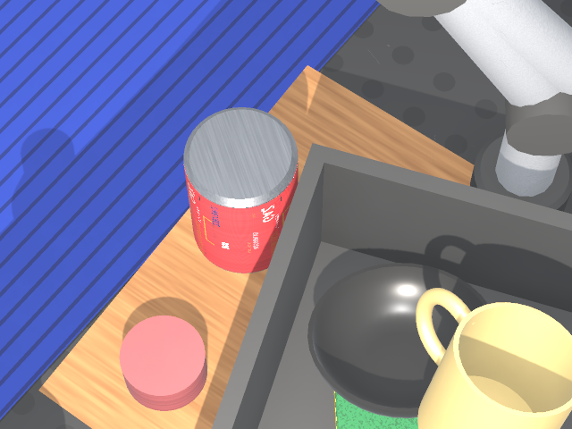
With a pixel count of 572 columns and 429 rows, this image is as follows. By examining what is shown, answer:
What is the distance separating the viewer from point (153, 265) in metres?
1.027

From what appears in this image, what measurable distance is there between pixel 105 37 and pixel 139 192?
235mm

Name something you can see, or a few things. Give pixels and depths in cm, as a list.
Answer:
- bowl (382, 335): 97.2 cm
- can (239, 186): 93.0 cm

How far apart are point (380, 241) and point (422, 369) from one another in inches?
3.92

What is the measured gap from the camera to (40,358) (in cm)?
172.1

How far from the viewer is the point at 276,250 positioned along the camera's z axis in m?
0.899

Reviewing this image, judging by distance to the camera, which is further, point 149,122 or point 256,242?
point 149,122

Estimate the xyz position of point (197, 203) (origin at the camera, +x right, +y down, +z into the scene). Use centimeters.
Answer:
(-5.7, -0.7, 95.1)

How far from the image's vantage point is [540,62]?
86.9cm

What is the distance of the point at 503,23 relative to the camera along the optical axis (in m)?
0.832

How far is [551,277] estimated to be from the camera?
0.969m

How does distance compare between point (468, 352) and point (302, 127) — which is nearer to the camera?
point (468, 352)

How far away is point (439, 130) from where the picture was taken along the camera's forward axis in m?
1.074

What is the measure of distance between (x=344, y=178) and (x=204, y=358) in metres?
0.152

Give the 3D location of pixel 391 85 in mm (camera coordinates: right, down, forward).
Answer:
(78, -96, 1092)

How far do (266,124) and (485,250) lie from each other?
0.546 feet

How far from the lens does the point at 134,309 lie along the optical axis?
1012 millimetres

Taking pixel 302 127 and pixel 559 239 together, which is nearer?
pixel 559 239
